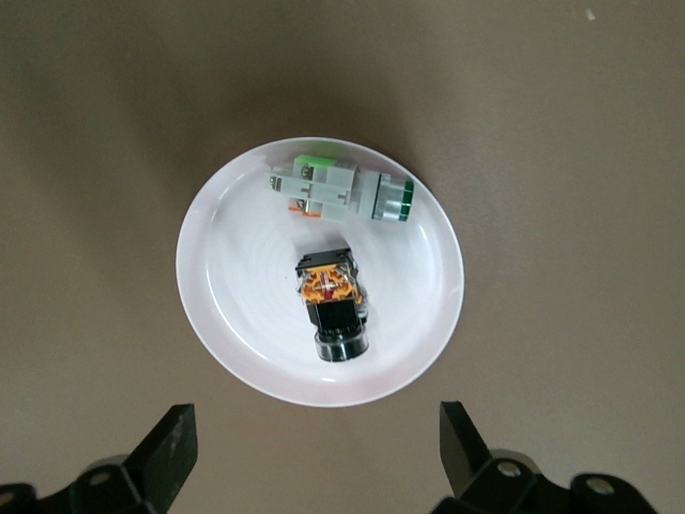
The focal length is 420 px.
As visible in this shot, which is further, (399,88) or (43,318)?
(43,318)

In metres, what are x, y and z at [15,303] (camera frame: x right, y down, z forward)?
(-0.249, 0.034, 0.310)

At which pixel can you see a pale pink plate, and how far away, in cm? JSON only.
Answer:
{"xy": [209, 283], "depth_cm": 28.5}

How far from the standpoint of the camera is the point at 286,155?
241 millimetres

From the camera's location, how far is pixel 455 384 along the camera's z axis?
0.299 m

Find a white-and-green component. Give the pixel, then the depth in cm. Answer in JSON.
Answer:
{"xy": [343, 193], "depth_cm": 22.3}

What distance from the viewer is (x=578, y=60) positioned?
0.223 meters

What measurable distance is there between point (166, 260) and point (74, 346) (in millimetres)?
113

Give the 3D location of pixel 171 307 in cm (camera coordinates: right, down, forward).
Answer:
(-12.5, 3.6, 29.9)

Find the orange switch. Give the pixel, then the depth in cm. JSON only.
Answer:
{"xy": [333, 295], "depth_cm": 25.3}

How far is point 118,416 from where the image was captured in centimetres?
33.8

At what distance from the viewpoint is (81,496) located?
0.317 feet

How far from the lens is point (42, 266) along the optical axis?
297 mm

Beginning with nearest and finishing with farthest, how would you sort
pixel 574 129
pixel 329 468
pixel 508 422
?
pixel 574 129
pixel 508 422
pixel 329 468

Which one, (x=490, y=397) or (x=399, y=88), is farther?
(x=490, y=397)

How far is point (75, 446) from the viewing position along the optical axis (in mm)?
354

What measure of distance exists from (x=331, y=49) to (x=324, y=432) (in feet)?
0.886

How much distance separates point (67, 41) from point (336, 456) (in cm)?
34.0

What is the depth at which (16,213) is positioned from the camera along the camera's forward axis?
28.5 cm

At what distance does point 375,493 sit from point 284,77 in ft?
1.054
